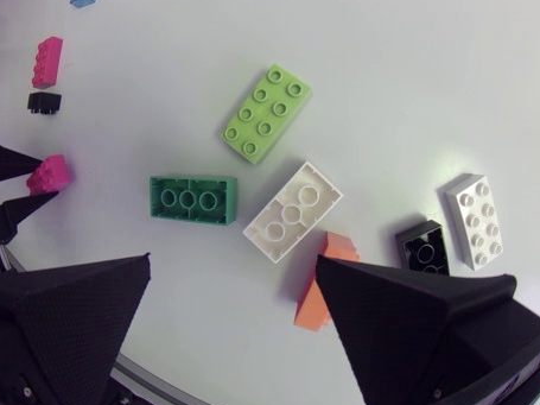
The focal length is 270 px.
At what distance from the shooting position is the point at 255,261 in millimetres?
204

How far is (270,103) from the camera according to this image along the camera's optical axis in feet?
0.546

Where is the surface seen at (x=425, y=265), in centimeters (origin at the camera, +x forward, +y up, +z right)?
(15.9, -4.3, 10.7)

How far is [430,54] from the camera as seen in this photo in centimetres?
15.5

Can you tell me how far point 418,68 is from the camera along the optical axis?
15.9cm

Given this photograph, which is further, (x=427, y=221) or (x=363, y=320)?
(x=427, y=221)

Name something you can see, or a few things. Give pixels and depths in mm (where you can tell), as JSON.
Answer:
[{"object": "cream brick", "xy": [292, 213], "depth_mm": 173}, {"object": "white brick", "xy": [475, 219]}, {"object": "lime brick", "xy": [268, 108], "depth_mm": 167}, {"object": "green brick", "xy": [190, 197], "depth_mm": 190}, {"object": "orange brick", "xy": [313, 310], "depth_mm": 168}, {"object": "black brick", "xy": [423, 245], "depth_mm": 157}]

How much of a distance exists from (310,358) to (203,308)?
0.105 metres

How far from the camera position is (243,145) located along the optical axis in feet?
0.557

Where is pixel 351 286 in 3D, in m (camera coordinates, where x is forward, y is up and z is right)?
(0.087, -0.029, 0.029)

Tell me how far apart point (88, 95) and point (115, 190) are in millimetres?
107

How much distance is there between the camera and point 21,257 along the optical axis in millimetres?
283

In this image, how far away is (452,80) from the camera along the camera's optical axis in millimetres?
155

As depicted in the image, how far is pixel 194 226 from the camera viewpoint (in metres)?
0.209

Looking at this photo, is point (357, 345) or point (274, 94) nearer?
point (357, 345)

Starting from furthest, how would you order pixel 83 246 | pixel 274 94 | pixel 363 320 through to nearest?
pixel 83 246
pixel 274 94
pixel 363 320

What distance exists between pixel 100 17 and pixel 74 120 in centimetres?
12.2

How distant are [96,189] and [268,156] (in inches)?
6.82
